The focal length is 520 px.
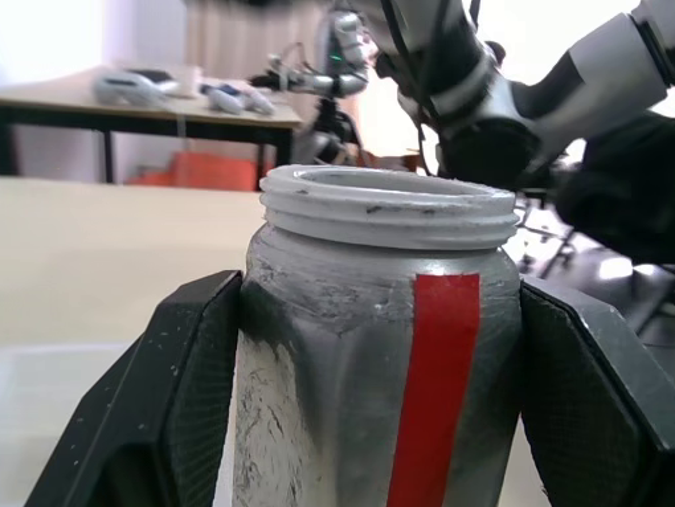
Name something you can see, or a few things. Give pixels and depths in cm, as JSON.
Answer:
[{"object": "jar", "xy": [376, 388], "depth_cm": 7.4}]

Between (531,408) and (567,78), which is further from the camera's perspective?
(567,78)

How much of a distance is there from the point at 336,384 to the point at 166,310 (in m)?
0.028

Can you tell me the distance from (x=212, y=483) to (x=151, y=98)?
105.4cm

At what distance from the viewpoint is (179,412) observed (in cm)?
6.3

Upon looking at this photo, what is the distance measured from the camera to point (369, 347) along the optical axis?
2.87 inches

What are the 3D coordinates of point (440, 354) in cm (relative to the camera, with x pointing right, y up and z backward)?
(1.5, -1.4, -7.4)

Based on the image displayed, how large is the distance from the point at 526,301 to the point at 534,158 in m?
0.320

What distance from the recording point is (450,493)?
8.3 centimetres

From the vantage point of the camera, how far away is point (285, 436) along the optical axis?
0.278ft

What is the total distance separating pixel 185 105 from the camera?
1.085 m

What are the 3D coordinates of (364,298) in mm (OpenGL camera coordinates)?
(4, -6, -74)

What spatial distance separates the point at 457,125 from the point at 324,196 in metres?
0.305

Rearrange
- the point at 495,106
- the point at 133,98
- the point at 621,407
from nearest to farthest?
the point at 621,407, the point at 495,106, the point at 133,98

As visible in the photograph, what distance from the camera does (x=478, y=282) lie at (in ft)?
0.256

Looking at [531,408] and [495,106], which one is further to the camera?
[495,106]

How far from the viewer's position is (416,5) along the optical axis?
296 millimetres

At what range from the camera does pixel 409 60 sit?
0.323 m
